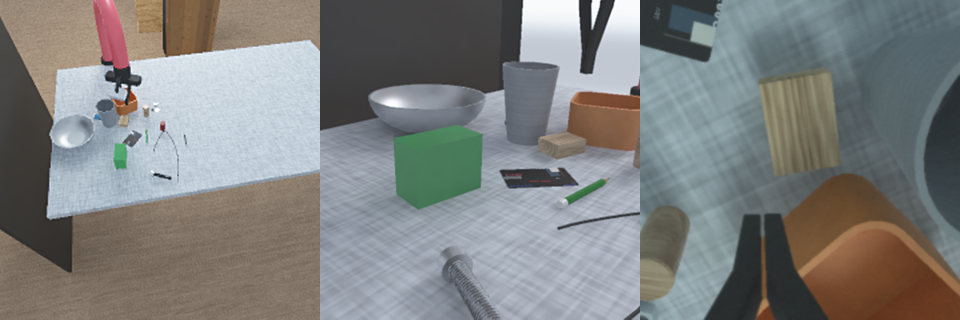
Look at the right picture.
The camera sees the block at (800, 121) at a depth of 8.4 in.
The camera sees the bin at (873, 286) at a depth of 11.1 in.
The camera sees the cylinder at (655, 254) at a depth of 7.7 in.
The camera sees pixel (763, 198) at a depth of 9.9 in.
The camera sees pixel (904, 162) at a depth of 5.5 in.
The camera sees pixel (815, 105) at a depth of 8.3 in.
